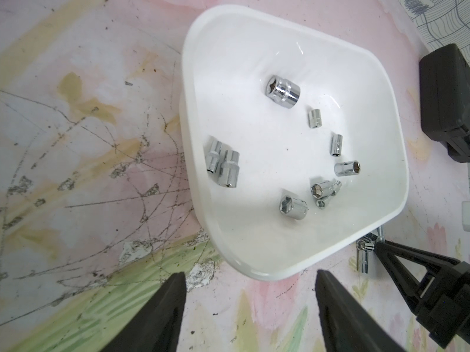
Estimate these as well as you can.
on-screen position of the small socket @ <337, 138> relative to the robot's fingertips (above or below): Above
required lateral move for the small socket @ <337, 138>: Right
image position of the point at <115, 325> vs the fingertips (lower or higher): Lower
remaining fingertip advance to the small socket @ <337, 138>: 187 mm
